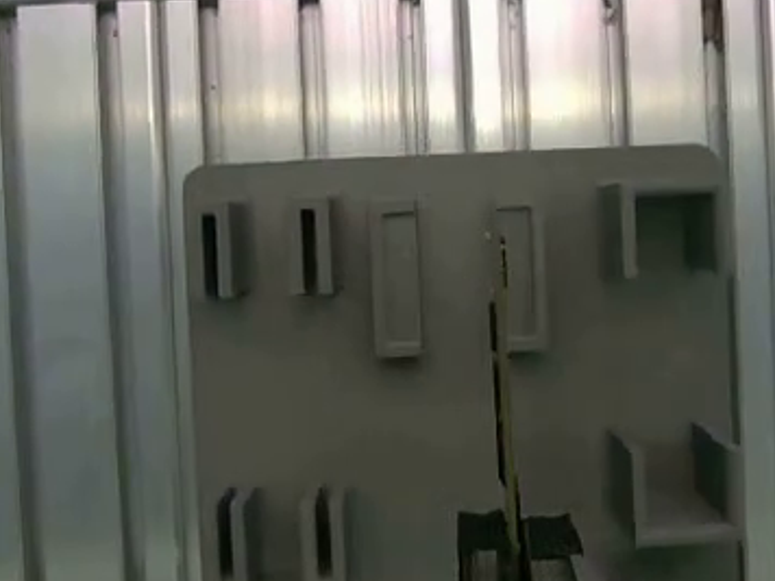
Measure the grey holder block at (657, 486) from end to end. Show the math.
True size: about 4.9 cm
Endpoints: (608, 490), (739, 482)
Size in pixels = sqrt((739 - 608)^2 + (490 - 482)^2) = 131 px
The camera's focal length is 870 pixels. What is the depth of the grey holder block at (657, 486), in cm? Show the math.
Depth = focal length * true size / size in pixels = 870 * 4.9 / 131 = 32.5 cm
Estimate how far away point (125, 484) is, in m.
0.340
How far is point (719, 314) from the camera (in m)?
0.335
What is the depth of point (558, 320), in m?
0.333
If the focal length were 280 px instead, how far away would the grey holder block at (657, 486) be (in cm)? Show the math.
Depth = focal length * true size / size in pixels = 280 * 4.9 / 131 = 10.5 cm
